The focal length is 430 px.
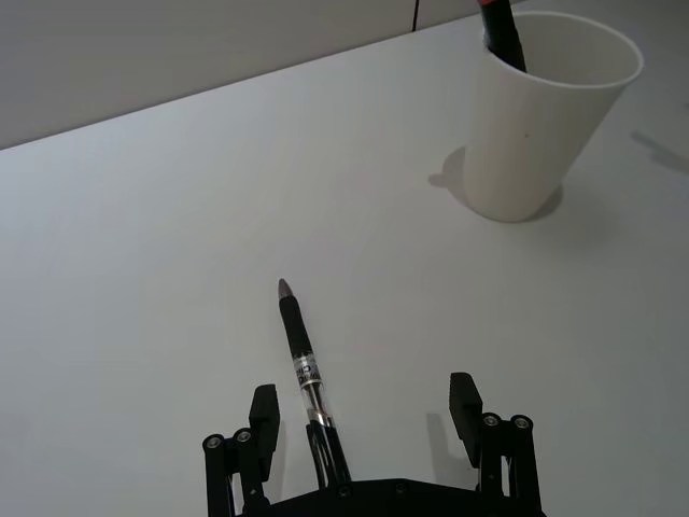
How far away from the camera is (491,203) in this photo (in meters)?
0.290

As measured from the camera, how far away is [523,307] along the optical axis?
0.259m

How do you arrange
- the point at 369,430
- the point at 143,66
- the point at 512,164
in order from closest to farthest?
the point at 369,430, the point at 512,164, the point at 143,66

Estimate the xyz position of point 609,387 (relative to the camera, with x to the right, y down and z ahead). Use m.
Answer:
(0.144, 0.073, 0.230)

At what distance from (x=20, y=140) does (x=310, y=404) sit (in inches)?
13.25

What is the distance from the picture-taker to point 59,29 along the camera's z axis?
317 millimetres

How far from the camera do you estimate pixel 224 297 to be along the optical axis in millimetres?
254

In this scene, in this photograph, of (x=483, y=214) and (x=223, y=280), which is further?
(x=483, y=214)

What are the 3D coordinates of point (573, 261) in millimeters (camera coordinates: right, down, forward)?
(152, 6, 283)

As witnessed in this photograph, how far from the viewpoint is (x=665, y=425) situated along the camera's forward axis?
218 mm

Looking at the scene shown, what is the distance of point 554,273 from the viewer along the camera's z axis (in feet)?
0.906

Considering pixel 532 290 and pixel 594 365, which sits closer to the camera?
pixel 594 365

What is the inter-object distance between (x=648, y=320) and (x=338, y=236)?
0.199 metres

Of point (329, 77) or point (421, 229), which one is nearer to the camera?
point (421, 229)

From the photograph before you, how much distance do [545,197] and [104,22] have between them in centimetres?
35.7

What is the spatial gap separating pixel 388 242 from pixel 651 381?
17.0cm

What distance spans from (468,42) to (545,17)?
0.243m

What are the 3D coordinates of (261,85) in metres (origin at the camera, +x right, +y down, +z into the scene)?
(-0.083, -0.162, 0.410)

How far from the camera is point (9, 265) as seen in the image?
26.3 cm

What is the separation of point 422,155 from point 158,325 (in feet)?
0.763

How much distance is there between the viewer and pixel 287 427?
21.0 cm

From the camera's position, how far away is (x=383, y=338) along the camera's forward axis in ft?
0.792

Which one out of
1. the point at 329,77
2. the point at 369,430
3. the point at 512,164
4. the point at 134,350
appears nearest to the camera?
the point at 369,430
